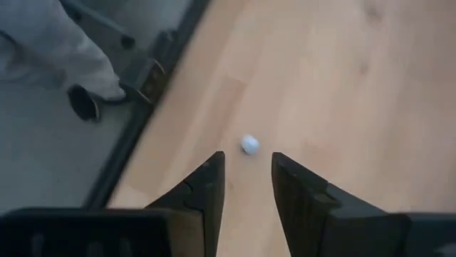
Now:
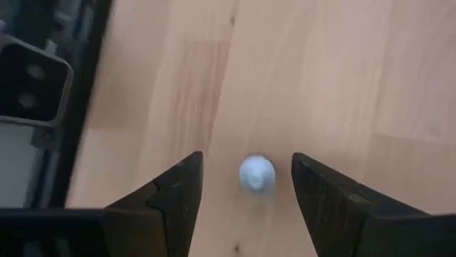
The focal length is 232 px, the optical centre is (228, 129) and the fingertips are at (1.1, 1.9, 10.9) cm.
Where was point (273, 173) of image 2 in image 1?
[258, 147]
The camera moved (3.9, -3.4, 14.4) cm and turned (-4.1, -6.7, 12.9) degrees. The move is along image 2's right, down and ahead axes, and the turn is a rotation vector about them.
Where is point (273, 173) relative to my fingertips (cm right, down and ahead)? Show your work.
In image 1: (258, 147)
Lens distortion: small
Corrected for the turn = (258, 147) rotated by (4.1, 6.7, -12.9) degrees = (287, 120)
Parallax in y = 120 − 173 = -53 px
Pixels from centre = 120 − 129 = -9 px
Depth = (focal length × move down − pixels from centre × move ahead) / parallax = (232 × (-3.4) − (-9) × 14.4) / (-53) = (-788.8 − (-129.6)) / (-53) = -659.2 / (-53) = 12.4 cm
Right of the camera = (x − centre x) × depth / focal length = (273 − 228) × 12.4 / 232 = 2.4 cm
Down from the camera = (y − centre y) × depth / focal length = (173 − 129) × 12.4 / 232 = 2.4 cm
From the fingertips = (right, down, depth) − fingertips = (2.4, 2.4, 12.4) − (1.1, 1.9, 10.9) = (1.3, 0.5, 1.5) cm
If I closed now, would that point be between the fingertips? maybe
